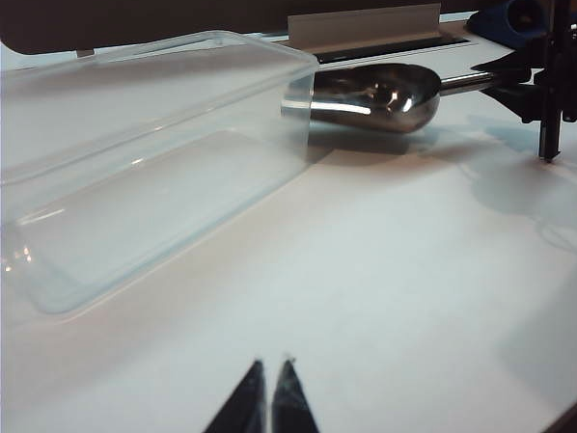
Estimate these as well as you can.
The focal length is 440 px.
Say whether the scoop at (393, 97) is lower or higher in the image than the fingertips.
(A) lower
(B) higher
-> B
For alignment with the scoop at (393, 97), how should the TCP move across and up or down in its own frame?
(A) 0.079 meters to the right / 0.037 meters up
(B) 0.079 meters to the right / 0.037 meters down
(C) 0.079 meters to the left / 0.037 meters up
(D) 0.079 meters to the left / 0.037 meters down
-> B
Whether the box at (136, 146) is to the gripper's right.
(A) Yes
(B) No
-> B
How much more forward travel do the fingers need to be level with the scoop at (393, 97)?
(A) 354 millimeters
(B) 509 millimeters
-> A
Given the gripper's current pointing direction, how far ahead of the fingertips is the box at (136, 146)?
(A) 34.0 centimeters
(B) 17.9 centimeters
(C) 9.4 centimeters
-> B
